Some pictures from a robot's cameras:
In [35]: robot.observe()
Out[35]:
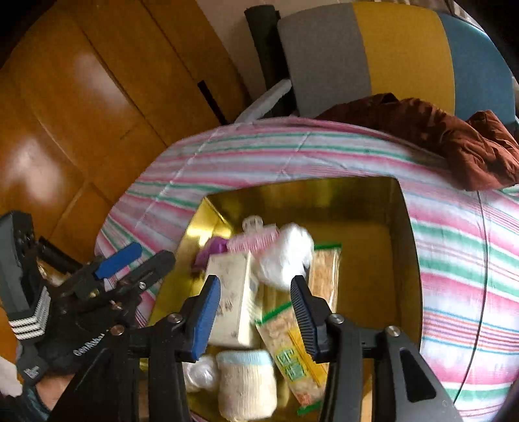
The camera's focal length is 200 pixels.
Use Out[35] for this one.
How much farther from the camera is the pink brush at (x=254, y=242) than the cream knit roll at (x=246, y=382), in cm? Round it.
10
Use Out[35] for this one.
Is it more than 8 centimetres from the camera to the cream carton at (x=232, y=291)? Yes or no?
yes
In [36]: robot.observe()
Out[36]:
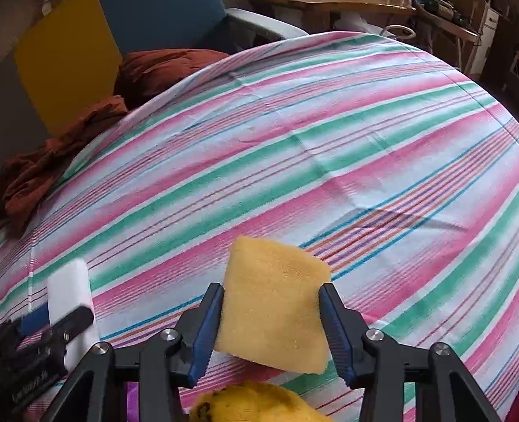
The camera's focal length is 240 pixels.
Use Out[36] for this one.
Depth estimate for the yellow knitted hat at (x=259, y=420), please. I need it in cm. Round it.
8
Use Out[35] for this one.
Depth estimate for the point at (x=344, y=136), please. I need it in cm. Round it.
33
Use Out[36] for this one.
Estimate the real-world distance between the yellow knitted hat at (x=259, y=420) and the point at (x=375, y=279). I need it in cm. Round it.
11
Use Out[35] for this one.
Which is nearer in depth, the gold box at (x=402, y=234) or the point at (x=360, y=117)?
gold box at (x=402, y=234)
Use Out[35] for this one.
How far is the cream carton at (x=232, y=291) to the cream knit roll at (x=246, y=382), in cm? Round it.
9
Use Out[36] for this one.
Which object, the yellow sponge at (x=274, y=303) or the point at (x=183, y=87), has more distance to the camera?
point at (x=183, y=87)
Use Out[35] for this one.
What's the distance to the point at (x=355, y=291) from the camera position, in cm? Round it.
18
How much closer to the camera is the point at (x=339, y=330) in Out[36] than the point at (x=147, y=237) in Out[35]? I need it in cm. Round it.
33
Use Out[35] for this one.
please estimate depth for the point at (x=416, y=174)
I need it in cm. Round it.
22
